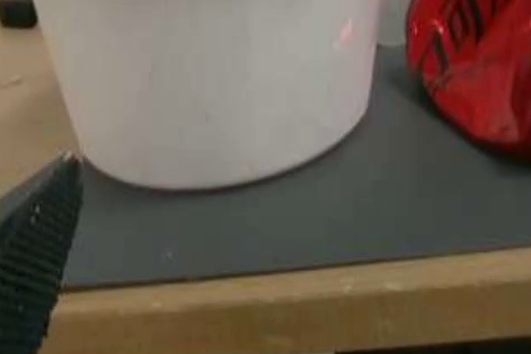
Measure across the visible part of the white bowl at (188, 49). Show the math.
Physical size: about 18.2 cm
Edge pixels: (56, 71), (377, 18)
Size in pixels = sqrt((377 - 56)^2 + (71 - 18)^2) = 325 px
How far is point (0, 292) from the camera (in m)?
0.086
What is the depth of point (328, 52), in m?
0.288
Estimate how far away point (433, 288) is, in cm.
23.1
